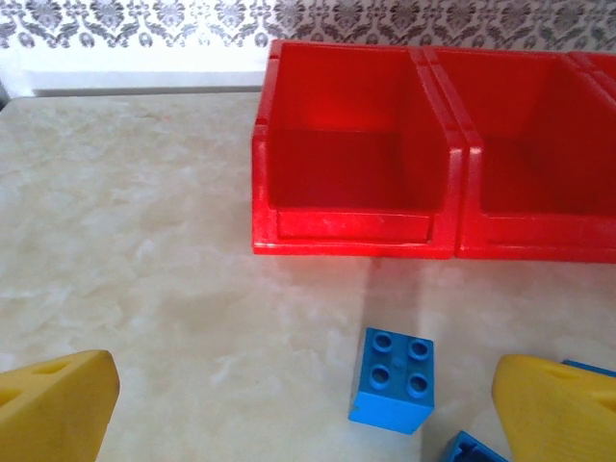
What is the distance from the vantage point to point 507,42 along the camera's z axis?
1.368 ft

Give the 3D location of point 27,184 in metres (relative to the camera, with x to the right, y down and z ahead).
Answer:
(-0.219, -0.040, 0.299)

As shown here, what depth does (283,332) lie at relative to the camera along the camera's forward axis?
0.22 metres

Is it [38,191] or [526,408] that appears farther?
[38,191]

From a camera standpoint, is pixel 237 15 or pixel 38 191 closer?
pixel 38 191

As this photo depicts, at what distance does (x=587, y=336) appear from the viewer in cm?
22.0

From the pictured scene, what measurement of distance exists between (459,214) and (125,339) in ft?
0.67

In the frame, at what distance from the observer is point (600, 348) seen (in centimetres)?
21.5

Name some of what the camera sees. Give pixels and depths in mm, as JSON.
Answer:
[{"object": "pale marbled bench", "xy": [144, 289], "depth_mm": 235}]

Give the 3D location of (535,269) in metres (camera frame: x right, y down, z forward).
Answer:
(0.158, 0.024, 0.253)

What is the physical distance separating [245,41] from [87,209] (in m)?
0.24

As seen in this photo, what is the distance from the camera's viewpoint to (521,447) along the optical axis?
0.08m

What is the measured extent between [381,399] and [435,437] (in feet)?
0.16

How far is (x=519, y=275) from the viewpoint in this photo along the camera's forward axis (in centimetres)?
25.0

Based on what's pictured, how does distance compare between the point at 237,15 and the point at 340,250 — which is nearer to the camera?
the point at 340,250

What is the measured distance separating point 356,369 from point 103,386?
143 millimetres

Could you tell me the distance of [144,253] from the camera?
0.25m

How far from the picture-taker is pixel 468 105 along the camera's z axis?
13.06 inches
